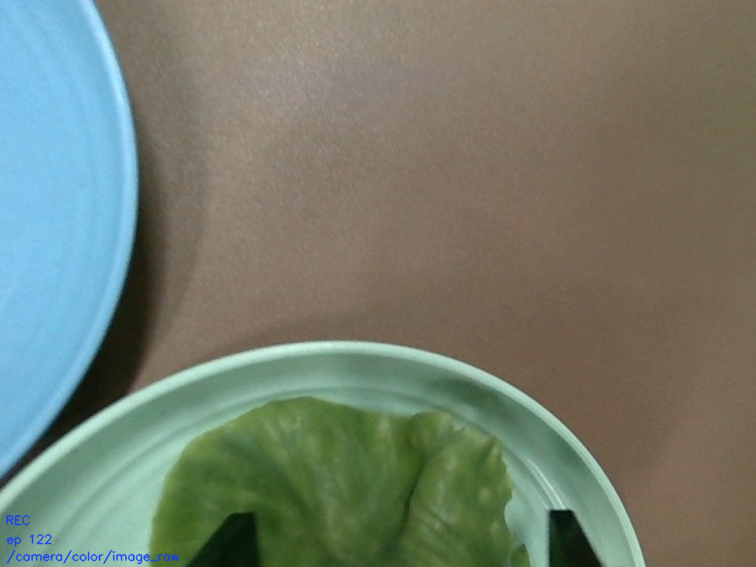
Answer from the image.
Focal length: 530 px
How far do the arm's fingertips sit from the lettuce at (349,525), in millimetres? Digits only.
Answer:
30
